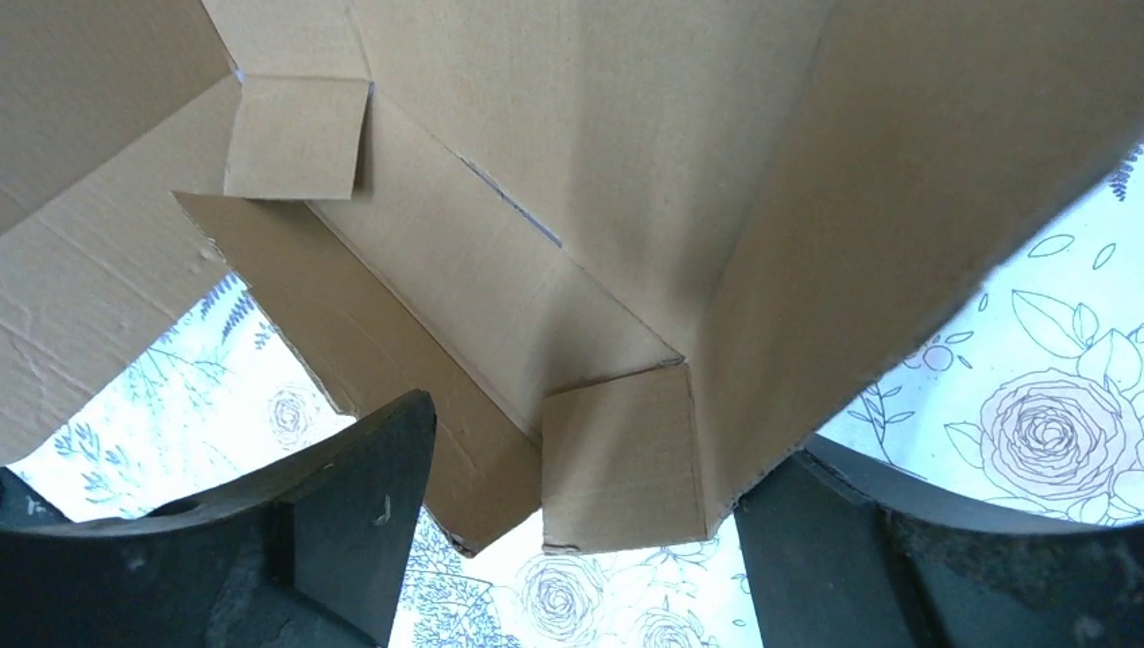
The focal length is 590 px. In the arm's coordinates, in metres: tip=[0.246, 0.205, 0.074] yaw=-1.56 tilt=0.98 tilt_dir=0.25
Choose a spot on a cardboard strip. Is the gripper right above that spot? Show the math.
Cardboard strip: pixel (292, 161)
Going straight down, the gripper lands at: (612, 396)
Error right in the image ≈ -0.123 m
Error up in the image ≈ 0.087 m
Image right, in the arm's axes = (cos(yaw), sin(yaw)) = (cos(-1.56), sin(-1.56)) = (0.011, -1.000)
Image up, in the arm's axes = (-sin(yaw), cos(yaw)) = (1.000, 0.011)
Move = error right × image right + error up × image up = -0.123 × (0.011, -1.000) + 0.087 × (1.000, 0.011) = (0.086, 0.124) m
Target = tip + move = (0.246, 0.205) + (0.086, 0.124) = (0.332, 0.329) m
Distance to move = √(0.086² + 0.124²) = 0.151 m
Lined up (within 0.02 m)? 0.151 ≥ 0.02, so no
